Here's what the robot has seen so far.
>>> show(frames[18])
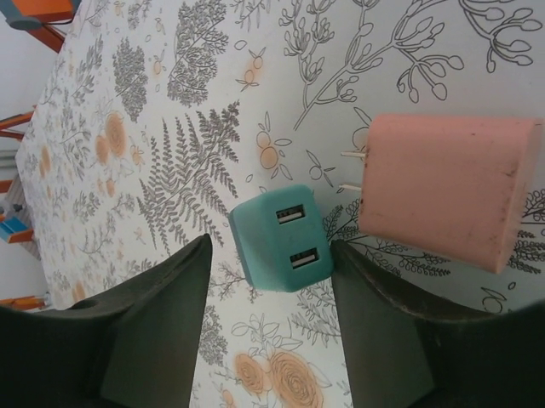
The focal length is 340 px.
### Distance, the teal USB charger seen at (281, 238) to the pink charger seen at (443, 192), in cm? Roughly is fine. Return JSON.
{"answer_cm": 6}

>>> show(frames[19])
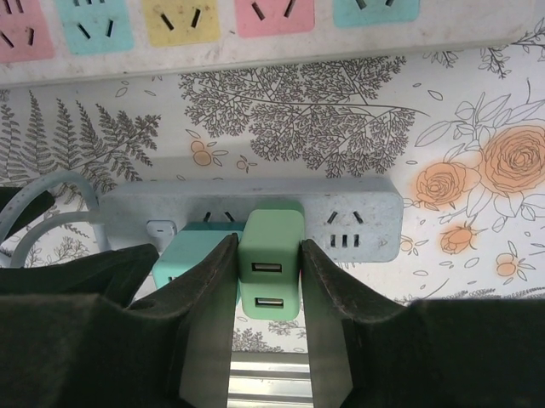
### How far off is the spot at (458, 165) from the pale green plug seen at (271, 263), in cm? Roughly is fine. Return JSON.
{"answer_cm": 12}

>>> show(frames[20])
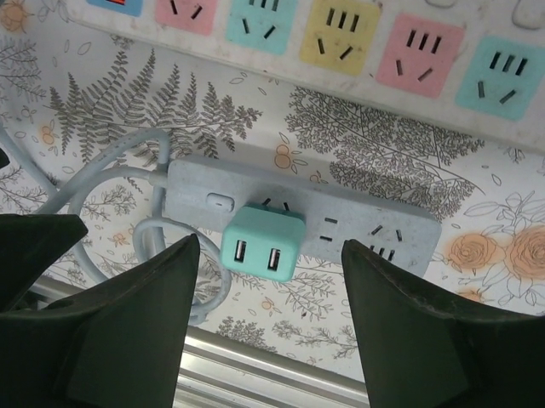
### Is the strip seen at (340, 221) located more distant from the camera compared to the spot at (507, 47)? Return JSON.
{"answer": true}

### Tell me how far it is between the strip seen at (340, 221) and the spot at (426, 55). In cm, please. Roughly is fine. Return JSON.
{"answer_cm": 10}

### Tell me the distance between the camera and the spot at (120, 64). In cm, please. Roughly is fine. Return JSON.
{"answer_cm": 23}

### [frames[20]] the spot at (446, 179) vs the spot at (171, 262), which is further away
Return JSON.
{"answer": "spot at (446, 179)"}

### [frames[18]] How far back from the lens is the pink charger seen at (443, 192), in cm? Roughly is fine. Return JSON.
{"answer_cm": 9}

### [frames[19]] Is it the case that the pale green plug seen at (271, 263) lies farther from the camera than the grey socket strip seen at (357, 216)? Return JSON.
{"answer": false}

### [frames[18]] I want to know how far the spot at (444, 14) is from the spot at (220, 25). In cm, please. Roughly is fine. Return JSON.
{"answer_cm": 12}

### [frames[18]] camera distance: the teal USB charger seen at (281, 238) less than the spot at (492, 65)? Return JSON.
{"answer": false}

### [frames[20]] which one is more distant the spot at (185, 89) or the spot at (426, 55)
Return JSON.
{"answer": "spot at (185, 89)"}

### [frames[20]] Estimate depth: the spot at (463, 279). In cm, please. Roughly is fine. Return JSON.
{"answer_cm": 23}

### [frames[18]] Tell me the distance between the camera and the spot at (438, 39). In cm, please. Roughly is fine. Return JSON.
{"answer_cm": 11}

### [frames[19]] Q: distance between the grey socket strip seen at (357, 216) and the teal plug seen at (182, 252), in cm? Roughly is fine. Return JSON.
{"answer_cm": 9}

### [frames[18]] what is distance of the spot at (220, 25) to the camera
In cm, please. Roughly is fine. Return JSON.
{"answer_cm": 18}

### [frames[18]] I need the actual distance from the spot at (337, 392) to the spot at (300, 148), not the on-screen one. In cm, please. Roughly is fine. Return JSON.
{"answer_cm": 12}

